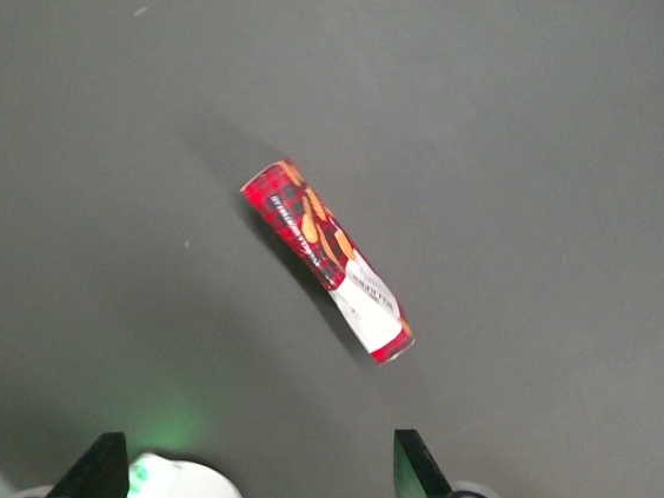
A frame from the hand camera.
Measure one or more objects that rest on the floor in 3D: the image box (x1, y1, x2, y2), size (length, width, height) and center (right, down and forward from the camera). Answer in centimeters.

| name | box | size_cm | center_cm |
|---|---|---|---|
| red cookie tube | [241, 159, 414, 364] | [21.0, 4.9, 11.2] | [0.2, 0.7, 46.3] |

